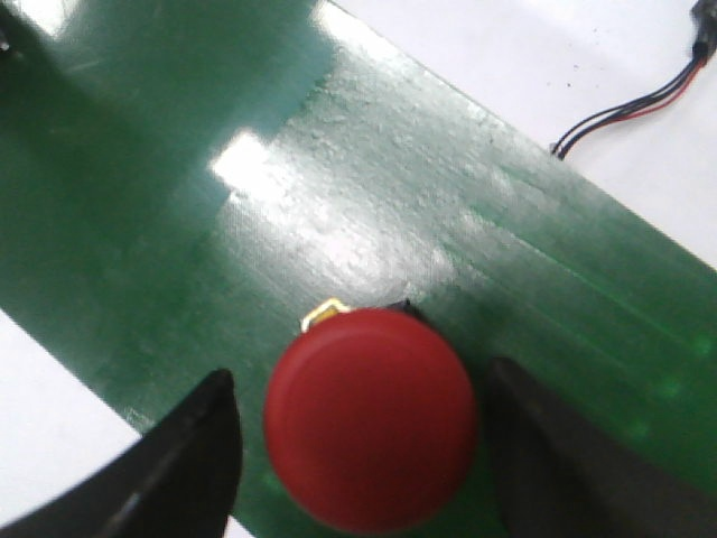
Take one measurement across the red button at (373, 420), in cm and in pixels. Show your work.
Physical size ≈ 4.1 cm
Endpoints: (264, 420), (476, 420)
Apparent size = 476 - 264 = 212 px
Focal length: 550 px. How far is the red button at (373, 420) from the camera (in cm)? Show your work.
Depth = focal length · physical size / apparent size = 550 · 4.1 / 212 = 10.6 cm
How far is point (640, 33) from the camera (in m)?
0.24
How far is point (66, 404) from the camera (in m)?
0.24
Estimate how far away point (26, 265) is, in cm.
17.8
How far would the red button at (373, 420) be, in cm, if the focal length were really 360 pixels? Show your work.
Depth = focal length · physical size / apparent size = 360 · 4.1 / 212 = 7.0 cm
